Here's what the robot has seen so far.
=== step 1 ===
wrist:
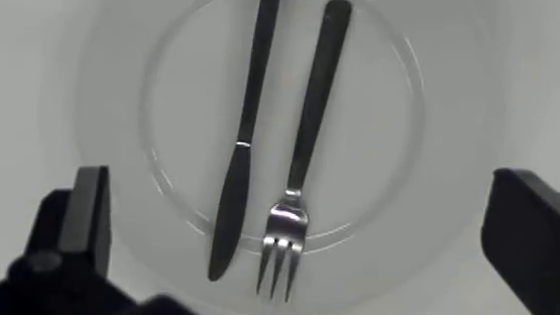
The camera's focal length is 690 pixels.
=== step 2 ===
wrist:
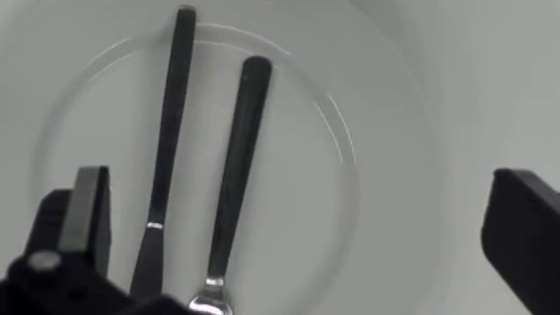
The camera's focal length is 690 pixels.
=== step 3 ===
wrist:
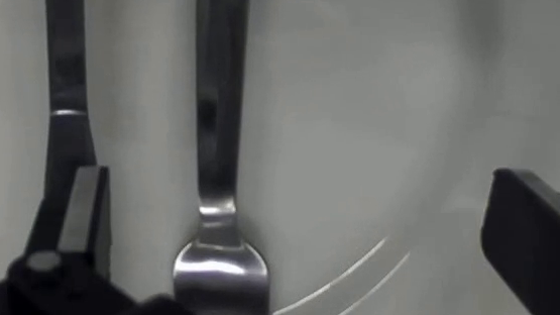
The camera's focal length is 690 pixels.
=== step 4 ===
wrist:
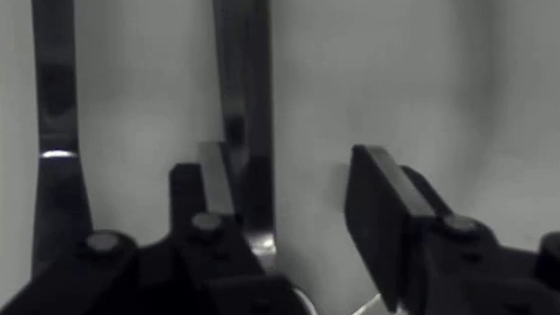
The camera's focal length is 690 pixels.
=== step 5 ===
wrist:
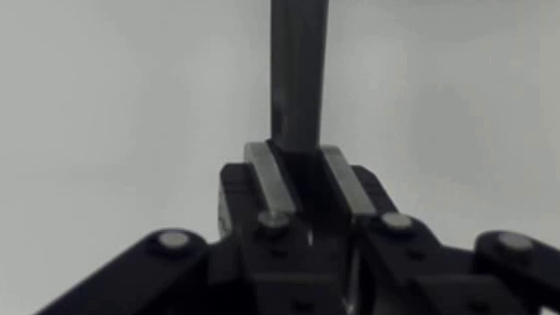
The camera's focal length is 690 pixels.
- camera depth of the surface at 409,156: 21.6 cm
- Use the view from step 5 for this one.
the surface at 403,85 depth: 21.4 cm
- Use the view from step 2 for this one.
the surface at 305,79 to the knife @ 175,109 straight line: 7.2 cm
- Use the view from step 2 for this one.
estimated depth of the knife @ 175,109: 36.6 cm
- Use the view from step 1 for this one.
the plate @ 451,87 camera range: 43.0 cm
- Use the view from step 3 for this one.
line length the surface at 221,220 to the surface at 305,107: 3.6 cm
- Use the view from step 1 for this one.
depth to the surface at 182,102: 44.1 cm
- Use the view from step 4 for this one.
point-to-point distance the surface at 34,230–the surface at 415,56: 10.0 cm
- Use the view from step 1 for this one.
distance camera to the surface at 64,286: 10.8 cm
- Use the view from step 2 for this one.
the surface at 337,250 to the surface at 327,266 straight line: 1.0 cm
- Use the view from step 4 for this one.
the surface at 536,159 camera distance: 17.6 cm
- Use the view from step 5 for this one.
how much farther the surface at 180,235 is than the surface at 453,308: 2.1 cm
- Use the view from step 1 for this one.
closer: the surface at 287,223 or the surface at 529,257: the surface at 529,257
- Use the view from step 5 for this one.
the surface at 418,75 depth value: 21.3 cm
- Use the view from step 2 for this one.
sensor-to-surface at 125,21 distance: 36.3 cm
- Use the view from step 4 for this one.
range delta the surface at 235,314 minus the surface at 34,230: -6.1 cm
